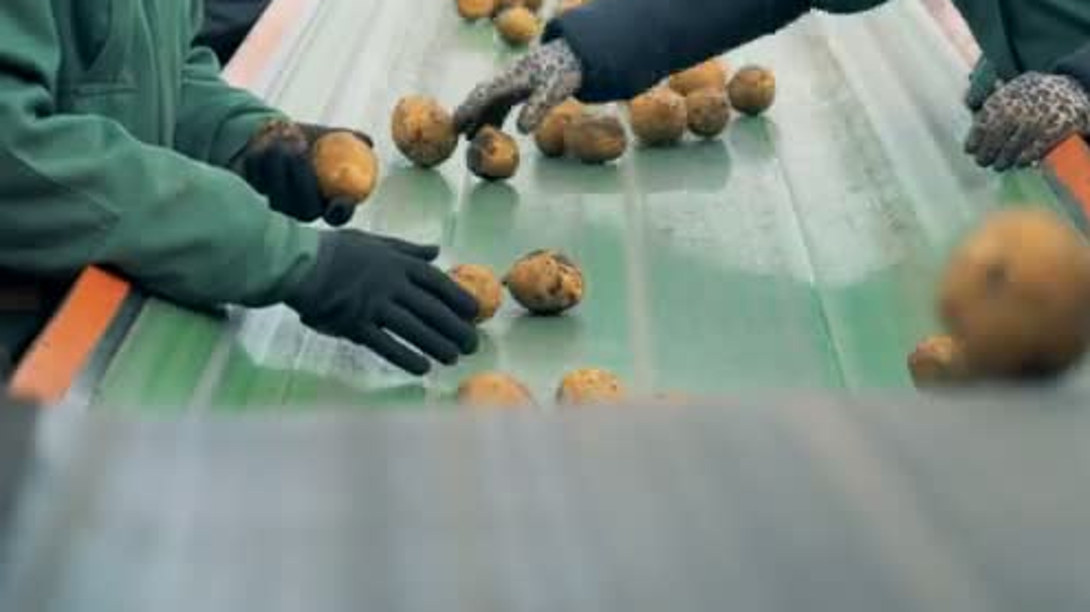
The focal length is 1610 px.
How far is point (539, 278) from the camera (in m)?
2.111
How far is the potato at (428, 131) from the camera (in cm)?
259.0
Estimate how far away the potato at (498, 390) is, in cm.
182.5
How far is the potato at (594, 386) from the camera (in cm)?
185.6
